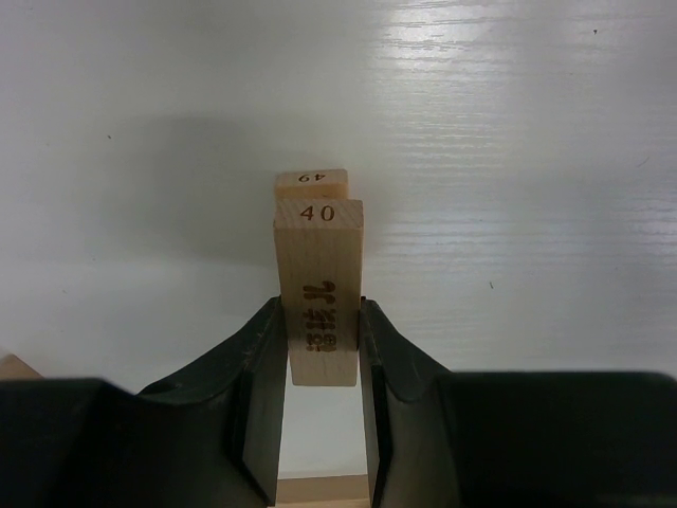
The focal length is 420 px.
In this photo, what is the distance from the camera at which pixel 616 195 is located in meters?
0.15

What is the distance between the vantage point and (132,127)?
138 mm

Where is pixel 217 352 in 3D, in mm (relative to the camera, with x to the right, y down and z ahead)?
(-28, 22, 93)

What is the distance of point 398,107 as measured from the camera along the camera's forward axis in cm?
13.7

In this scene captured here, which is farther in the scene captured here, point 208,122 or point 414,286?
point 414,286

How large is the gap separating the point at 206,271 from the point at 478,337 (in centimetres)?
12.0

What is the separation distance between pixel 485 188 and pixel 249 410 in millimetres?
113

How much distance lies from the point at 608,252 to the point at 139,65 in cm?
18.4

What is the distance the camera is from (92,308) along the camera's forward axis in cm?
17.3

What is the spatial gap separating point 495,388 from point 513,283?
0.15 metres

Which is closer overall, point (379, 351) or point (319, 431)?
point (379, 351)

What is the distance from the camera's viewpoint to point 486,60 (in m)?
0.13

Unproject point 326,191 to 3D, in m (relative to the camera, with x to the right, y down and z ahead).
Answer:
(-0.005, -0.021, 0.137)

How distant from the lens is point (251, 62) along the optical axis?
0.13 metres

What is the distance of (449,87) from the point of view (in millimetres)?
134

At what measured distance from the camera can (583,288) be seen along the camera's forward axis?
17.3cm

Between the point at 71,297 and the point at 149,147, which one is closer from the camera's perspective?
the point at 149,147

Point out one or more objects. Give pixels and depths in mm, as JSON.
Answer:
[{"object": "tower", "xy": [313, 182], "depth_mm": 138}]
